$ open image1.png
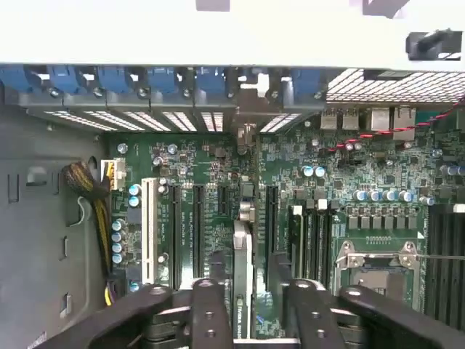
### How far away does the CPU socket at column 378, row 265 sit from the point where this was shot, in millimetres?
248 mm.

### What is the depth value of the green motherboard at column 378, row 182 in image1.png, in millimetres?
247 mm.

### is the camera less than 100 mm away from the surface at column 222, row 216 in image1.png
No.

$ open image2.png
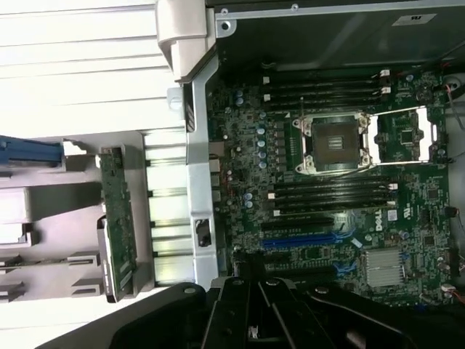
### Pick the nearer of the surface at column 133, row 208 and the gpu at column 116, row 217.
The gpu at column 116, row 217.

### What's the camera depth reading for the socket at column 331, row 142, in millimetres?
352 mm.

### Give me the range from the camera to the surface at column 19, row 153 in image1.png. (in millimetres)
143 mm.

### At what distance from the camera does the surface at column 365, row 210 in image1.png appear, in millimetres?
247 mm.

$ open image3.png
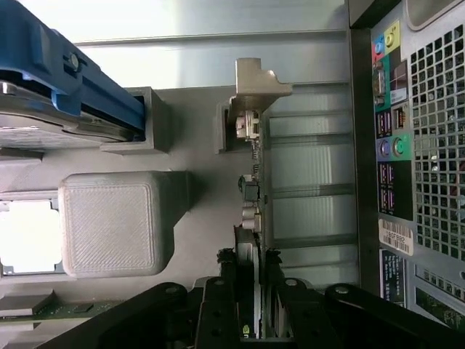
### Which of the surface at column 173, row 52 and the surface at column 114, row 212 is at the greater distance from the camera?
The surface at column 173, row 52.

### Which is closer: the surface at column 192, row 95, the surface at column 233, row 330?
The surface at column 233, row 330.

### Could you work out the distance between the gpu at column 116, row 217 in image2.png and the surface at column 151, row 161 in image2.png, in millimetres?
93 mm.

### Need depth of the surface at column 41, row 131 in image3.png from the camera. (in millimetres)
119 mm.

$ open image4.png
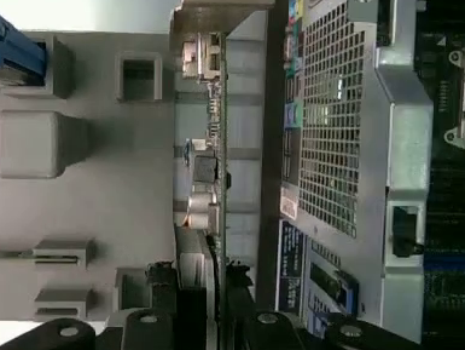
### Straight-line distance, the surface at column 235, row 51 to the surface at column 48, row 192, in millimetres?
170 mm.

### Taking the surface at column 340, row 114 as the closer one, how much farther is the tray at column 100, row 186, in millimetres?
95 mm.

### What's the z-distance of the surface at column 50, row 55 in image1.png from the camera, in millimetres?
90 mm.

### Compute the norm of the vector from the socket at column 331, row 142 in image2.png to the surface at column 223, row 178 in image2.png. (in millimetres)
141 mm.

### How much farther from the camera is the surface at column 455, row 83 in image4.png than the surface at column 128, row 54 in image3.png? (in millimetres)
133 mm.

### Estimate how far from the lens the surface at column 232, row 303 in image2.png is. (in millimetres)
92 mm.

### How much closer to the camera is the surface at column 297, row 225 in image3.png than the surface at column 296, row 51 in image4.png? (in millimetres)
87 mm.

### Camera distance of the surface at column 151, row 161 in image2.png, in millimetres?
370 mm.

